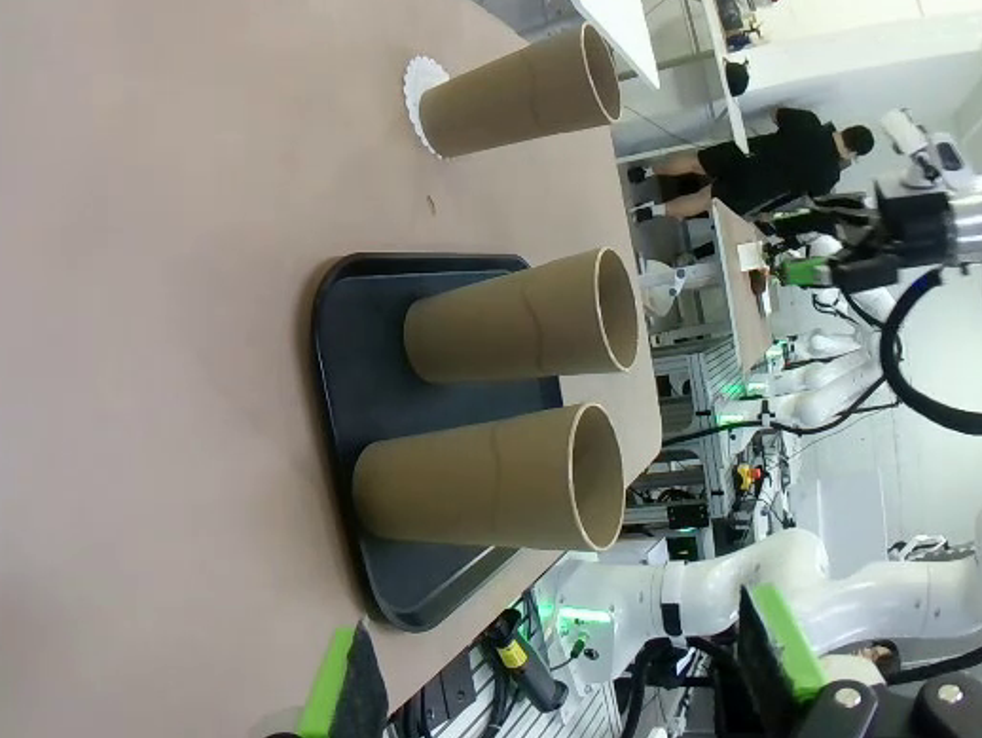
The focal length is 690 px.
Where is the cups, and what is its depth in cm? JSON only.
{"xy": [524, 313], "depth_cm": 44.5}
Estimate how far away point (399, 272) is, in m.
0.50
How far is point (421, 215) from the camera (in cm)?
54.5
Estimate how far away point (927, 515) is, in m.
3.79
